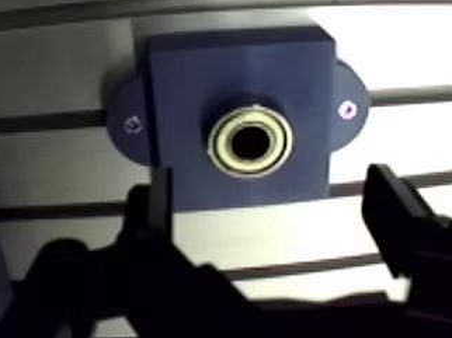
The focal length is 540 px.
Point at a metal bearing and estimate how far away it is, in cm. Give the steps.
Position in the image: (250, 133)
Opposite edges: (208, 141), (292, 141)
Size in the image = 292 − 208 = 84 px
Physical size ≈ 3.5 cm
Depth = focal length × physical size ÷ size in the image = 540 × 3.5 ÷ 84 = 22.5 cm
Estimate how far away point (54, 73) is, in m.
0.235
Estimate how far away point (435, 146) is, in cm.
25.6
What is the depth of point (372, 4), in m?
0.225
